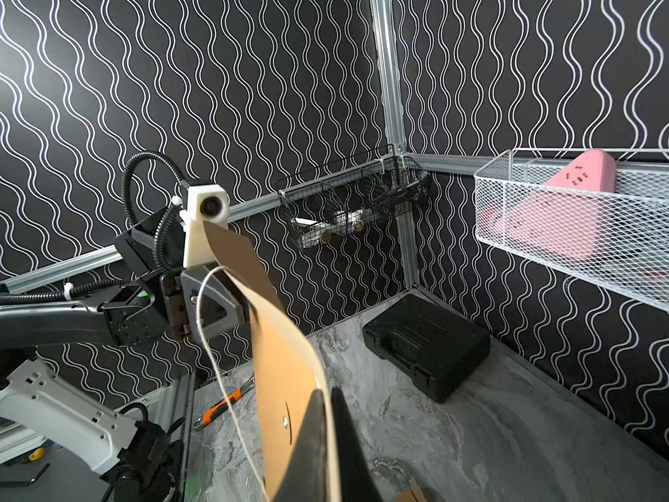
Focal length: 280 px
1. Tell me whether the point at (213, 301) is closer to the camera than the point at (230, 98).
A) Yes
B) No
A
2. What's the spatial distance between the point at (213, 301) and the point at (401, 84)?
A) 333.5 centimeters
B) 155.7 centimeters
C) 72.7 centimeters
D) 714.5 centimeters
C
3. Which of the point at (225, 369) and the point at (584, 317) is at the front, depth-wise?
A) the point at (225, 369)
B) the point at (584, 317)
B
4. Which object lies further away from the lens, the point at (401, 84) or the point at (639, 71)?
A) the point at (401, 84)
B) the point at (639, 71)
A
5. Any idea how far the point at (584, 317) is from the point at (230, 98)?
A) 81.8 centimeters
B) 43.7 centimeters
A
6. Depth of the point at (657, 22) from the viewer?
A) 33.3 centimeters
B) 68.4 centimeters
A
